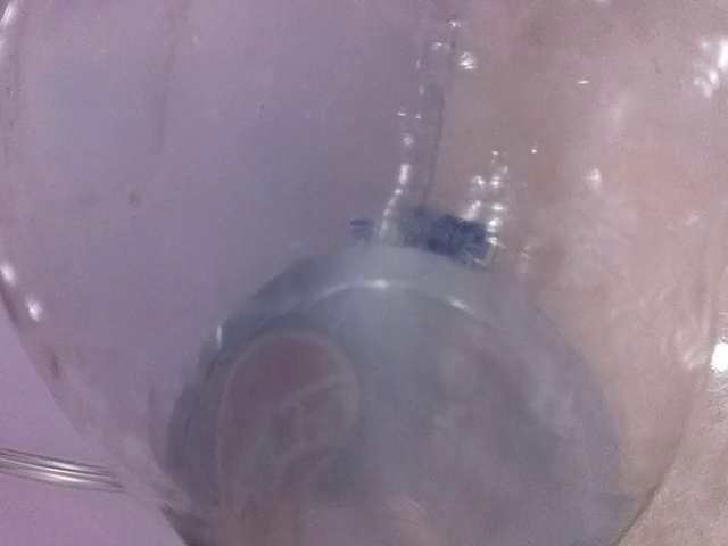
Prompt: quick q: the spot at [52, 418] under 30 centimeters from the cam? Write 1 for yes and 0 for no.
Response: 0

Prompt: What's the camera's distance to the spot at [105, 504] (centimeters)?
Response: About 44.8 centimeters

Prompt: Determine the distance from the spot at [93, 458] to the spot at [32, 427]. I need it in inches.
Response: About 4.4 inches

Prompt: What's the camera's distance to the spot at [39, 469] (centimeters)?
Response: About 43.0 centimeters

